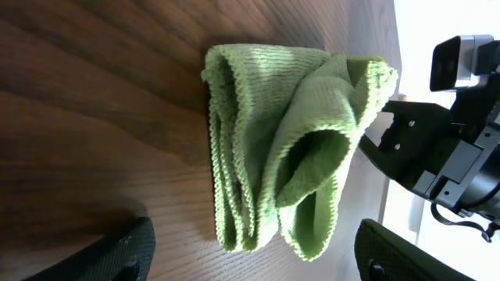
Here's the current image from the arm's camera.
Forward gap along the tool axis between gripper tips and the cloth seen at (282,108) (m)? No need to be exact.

0.05

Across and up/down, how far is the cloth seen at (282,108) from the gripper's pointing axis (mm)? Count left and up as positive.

(-16, 30)

